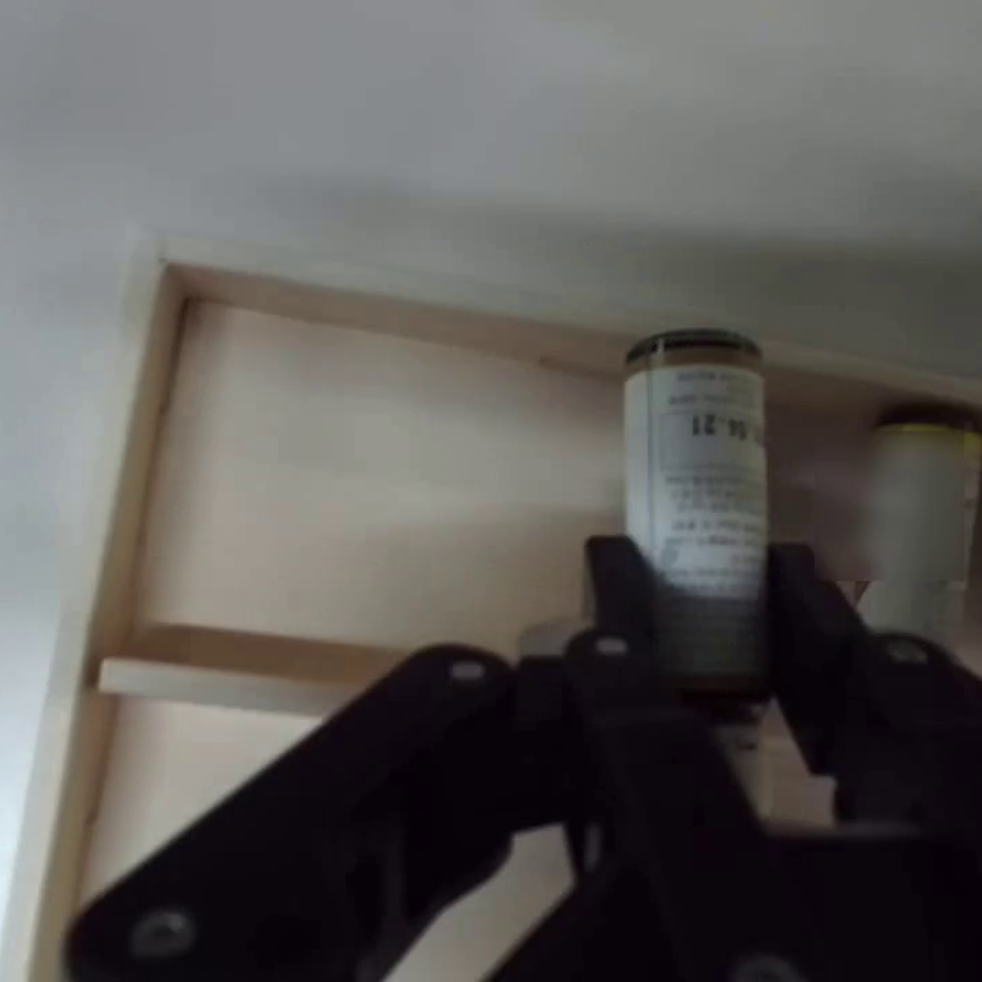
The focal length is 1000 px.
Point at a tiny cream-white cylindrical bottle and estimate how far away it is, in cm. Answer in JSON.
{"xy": [694, 464], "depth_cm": 16.3}
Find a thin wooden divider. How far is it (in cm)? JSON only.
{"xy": [218, 682], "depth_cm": 20.3}
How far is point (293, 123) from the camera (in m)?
0.234
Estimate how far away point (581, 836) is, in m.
0.118
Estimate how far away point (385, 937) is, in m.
0.100
